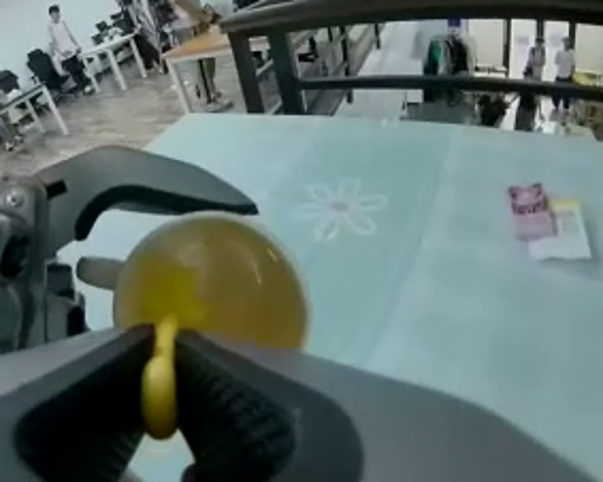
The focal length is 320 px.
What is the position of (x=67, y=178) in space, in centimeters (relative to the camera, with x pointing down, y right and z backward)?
(-2.5, -10.2, -11.5)

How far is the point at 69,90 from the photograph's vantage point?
3.91 m

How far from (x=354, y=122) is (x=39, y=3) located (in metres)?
5.71

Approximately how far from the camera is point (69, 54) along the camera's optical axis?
3.54m

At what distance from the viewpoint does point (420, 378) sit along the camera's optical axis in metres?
0.38

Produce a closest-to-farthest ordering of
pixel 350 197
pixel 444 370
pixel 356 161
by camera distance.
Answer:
pixel 444 370
pixel 350 197
pixel 356 161

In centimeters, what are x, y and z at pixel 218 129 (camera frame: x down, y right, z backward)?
(-31.1, -22.0, -84.7)

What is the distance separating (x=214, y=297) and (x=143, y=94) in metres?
4.37

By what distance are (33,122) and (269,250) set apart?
4.84m

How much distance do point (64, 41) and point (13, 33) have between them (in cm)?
87.7

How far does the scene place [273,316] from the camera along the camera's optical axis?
0.475 ft

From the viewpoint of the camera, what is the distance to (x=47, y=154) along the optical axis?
2.70m

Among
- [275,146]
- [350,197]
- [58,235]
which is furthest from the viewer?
[275,146]

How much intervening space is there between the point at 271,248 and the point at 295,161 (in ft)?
1.90

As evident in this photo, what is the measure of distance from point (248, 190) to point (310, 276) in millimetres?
242

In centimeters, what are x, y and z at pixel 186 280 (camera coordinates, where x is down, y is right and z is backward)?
(1.8, -4.8, -13.6)

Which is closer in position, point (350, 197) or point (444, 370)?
point (444, 370)

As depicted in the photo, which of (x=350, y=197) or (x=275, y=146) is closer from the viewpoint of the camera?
(x=350, y=197)

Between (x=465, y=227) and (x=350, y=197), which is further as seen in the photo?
(x=350, y=197)

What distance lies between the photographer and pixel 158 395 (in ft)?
0.29

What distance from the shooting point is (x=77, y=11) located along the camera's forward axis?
356.4cm

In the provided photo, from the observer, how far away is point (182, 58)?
1.74 metres

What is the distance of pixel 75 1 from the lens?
3446mm
